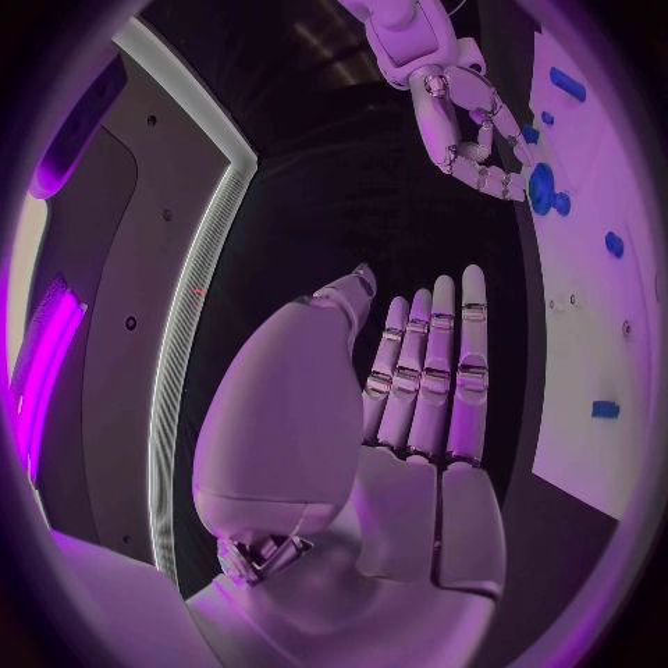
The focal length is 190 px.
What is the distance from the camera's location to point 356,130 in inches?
34.55

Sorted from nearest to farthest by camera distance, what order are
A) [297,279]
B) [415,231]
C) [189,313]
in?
[415,231] < [297,279] < [189,313]

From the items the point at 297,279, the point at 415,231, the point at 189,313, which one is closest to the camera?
the point at 415,231

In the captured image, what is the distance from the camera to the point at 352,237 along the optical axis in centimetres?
71.1

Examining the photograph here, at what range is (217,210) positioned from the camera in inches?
42.43

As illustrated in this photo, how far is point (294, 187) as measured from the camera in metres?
0.96

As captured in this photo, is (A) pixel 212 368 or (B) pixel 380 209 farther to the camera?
(A) pixel 212 368

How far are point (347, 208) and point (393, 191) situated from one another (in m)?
0.21

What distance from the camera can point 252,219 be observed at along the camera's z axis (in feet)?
3.46

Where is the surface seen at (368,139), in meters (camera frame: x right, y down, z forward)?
(0.176, -0.865, 0.834)

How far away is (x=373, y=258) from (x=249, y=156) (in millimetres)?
1371

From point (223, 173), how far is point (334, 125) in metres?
0.84

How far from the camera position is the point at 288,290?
773 millimetres

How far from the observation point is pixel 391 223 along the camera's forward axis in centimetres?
65.6

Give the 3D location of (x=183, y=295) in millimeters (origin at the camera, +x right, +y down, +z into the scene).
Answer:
(-969, -195, 954)

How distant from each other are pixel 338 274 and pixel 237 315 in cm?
54.8

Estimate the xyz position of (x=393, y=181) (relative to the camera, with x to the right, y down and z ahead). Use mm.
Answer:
(246, -530, 699)

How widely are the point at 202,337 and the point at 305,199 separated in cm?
87.4

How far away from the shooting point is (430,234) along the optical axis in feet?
1.92

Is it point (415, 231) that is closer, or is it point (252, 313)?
point (415, 231)

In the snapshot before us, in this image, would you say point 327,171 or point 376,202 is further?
point 327,171

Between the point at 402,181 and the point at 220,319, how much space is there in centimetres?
106.1

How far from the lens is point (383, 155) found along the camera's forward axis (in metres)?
0.76
